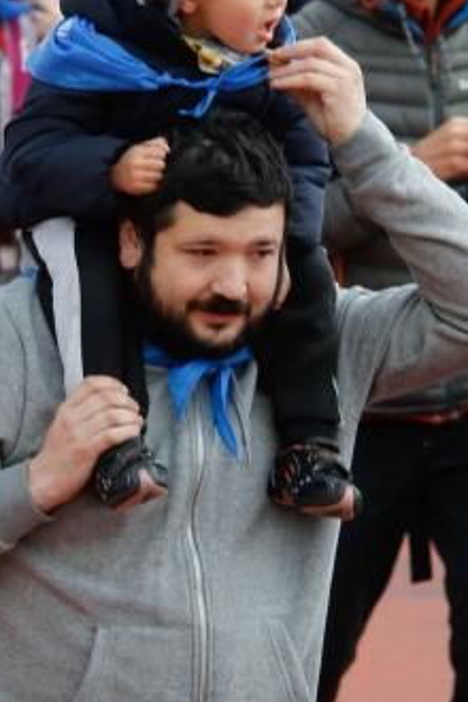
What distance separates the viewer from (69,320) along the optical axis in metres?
9.70

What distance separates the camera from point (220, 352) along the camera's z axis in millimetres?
9727

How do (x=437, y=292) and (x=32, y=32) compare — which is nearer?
(x=437, y=292)

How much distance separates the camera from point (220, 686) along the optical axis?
31.8 ft

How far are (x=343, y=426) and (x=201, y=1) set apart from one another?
2.81 ft

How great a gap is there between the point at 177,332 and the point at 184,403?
0.12m

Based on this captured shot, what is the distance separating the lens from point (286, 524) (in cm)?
999

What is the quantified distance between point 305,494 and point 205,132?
0.55 meters

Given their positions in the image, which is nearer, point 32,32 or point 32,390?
point 32,390

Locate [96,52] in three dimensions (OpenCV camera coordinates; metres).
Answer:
(-0.19, -0.42, 9.62)

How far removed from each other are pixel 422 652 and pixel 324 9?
644 cm

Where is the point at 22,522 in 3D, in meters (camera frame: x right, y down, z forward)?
(-0.29, 0.24, 9.48)

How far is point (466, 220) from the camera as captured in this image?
1006cm

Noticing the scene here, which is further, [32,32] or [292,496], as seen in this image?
[32,32]

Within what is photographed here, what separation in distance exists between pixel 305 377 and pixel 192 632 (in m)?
0.55

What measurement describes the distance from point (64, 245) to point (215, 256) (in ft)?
0.97

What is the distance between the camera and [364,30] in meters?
14.3

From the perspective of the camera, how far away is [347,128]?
9.71 meters

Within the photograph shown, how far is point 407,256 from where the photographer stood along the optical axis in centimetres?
999

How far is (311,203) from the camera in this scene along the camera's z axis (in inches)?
395

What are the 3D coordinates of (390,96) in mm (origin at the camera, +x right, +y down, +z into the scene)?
(325, -528, 14267)
